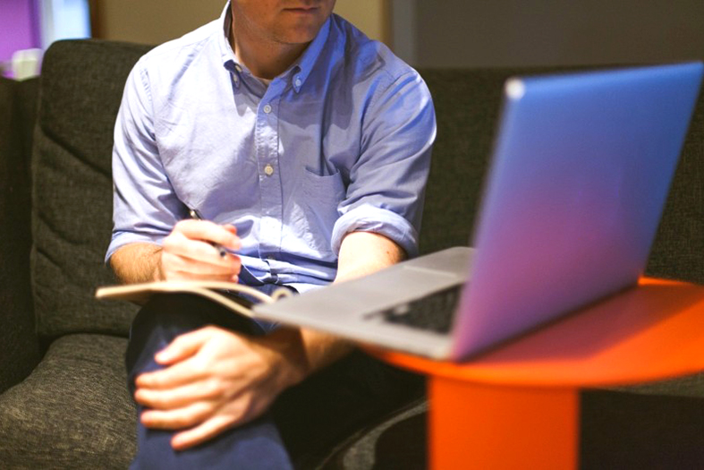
[request] Estimate the actual length of the rolled shirt cuff seen at (377, 226). Use meters. Answer in a sentence.
[reply] Lengthwise, the rolled shirt cuff seen at (377, 226) comes in at around 0.12 metres.
[request] Can you tell how far the sofa cushion seen at (77, 185) is from the camera in meters? Answer in a sentence.
[reply] From where the picture was taken, the sofa cushion seen at (77, 185) is about 2.52 metres away.
[request] Which is closer: the dark trousers, the laptop keyboard? Answer in a sentence.
[reply] From the camera's viewpoint, the closer of the dark trousers and the laptop keyboard is the laptop keyboard.
[request] What's the distance between the laptop keyboard seen at (427, 311) and the shirt sleeve seen at (139, 173) in meters? Answer in a sentence.
[reply] distance from the laptop keyboard seen at (427, 311) to the shirt sleeve seen at (139, 173) is roughly 0.81 metres
